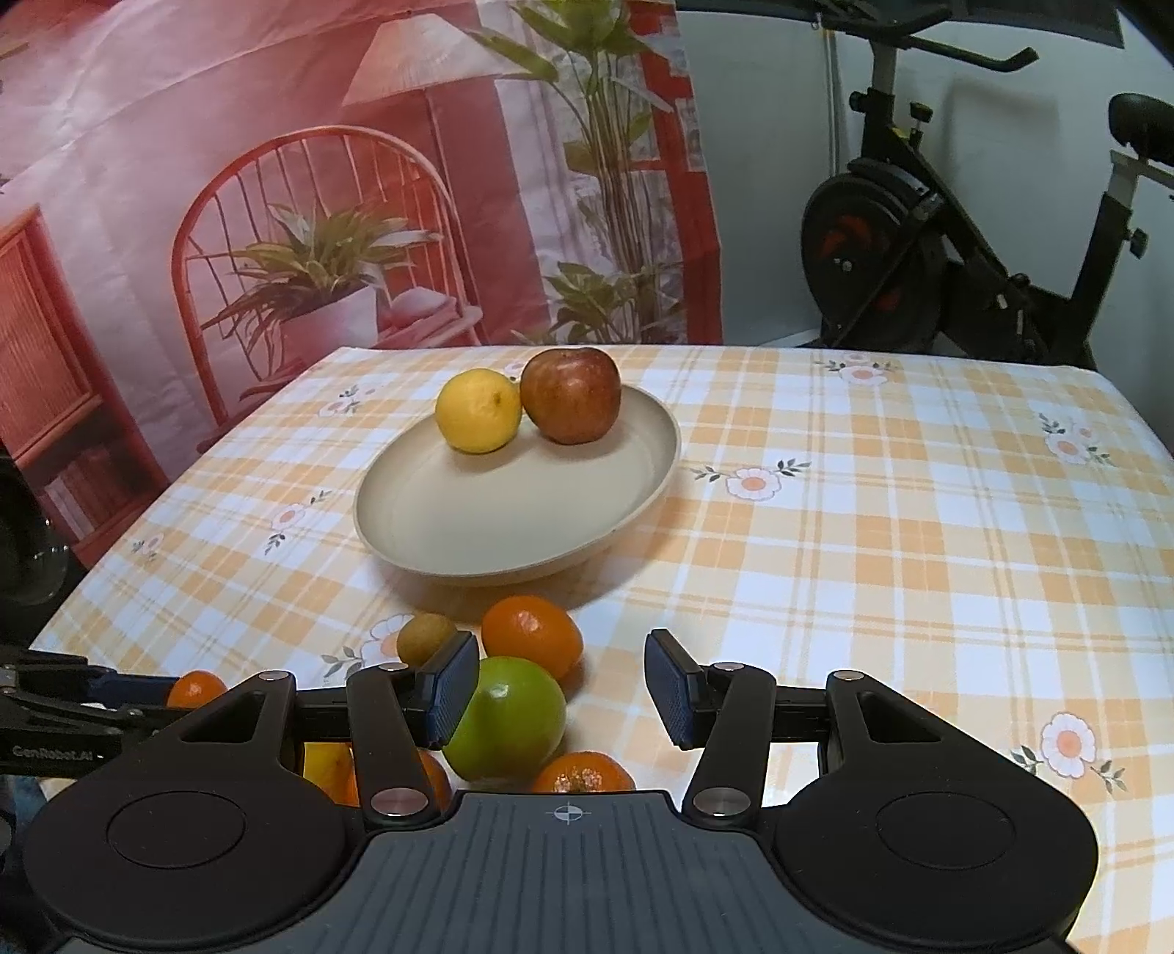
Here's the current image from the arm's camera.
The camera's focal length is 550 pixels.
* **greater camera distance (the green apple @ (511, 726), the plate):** the plate
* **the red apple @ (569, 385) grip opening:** 6 centimetres
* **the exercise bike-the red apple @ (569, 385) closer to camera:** the red apple
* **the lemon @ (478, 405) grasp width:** 6 centimetres
